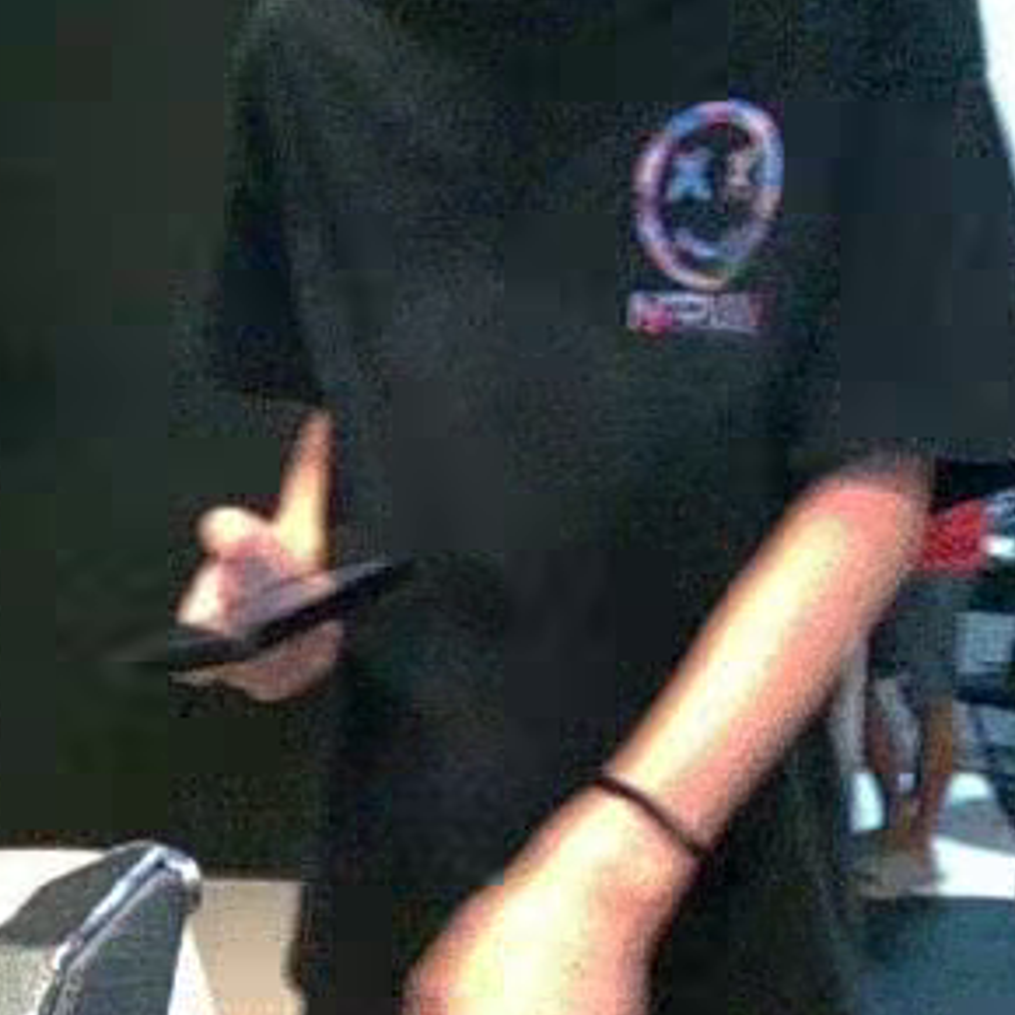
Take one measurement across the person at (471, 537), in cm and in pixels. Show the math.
Real size ≈ 36.3 cm
Opposite edges: (197, 537), (922, 537)
Size in pixels = 922 - 197 = 725 px
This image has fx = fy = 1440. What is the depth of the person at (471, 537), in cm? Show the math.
Distance from the camera = focal length * real size / size in pixels = 1440 * 36.3 / 725 = 72.1 cm
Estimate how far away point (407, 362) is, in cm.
75.0
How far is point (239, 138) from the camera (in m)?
0.825
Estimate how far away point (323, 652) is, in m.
0.828
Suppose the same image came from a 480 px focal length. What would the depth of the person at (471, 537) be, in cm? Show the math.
Distance from the camera = focal length * real size / size in pixels = 480 * 36.3 / 725 = 24.0 cm
